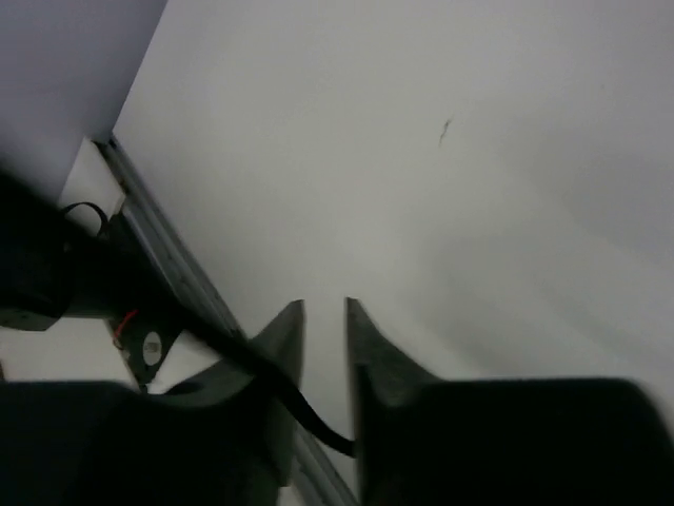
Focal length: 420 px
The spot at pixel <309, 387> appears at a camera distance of 256 mm.
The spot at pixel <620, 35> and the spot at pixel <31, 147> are 649 mm apart.
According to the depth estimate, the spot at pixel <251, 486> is 66 mm from the camera.
